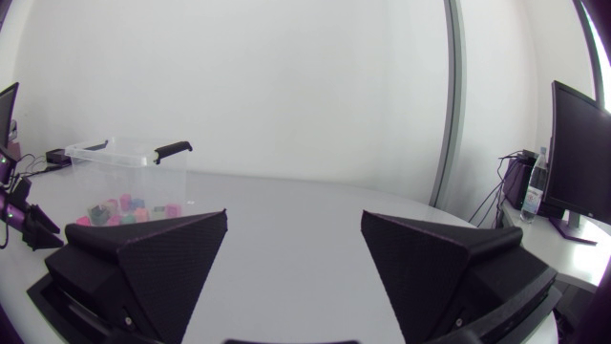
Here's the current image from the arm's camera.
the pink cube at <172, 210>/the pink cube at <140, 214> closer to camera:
The pink cube at <140, 214>.
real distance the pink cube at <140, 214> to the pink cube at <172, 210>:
66 millimetres.
